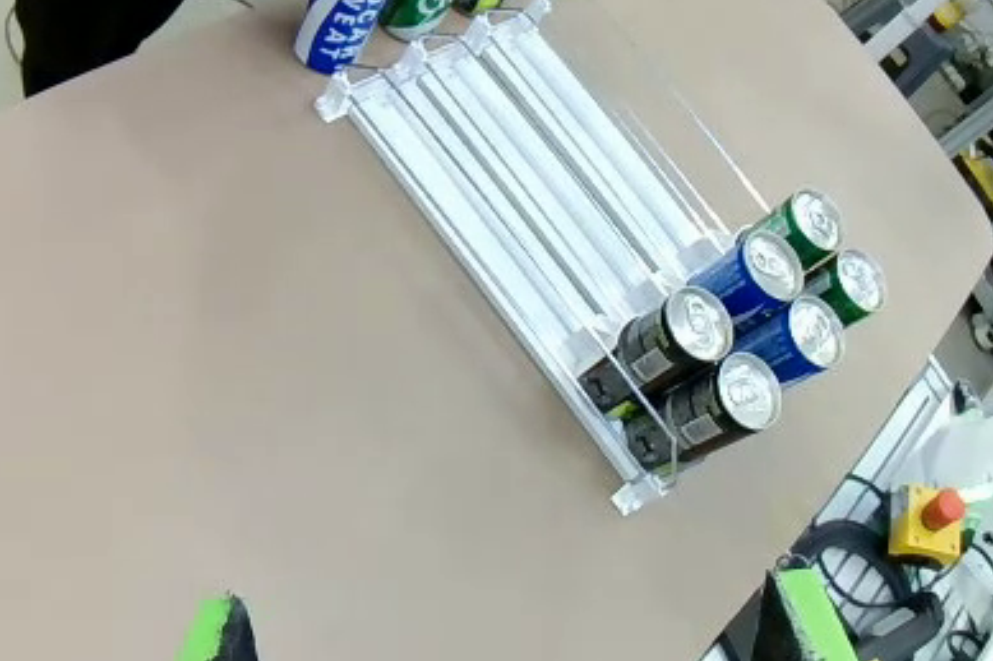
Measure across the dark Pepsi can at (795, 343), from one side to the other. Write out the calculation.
Physical size ≈ 4.6 cm
Opposite edges: (777, 315), (815, 373)
Size in the image = √((815 - 777)² + (373 - 315)²) = 69 px
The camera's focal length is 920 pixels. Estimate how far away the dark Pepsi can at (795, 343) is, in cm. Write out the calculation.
Depth = focal length · physical size / size in the image = 920 · 4.6 / 69 = 61.3 cm
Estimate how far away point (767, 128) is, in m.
0.871
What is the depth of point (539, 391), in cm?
65.5
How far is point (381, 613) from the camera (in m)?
0.554
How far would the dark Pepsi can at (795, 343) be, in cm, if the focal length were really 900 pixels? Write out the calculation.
Depth = focal length · physical size / size in the image = 900 · 4.6 / 69 = 60.0 cm
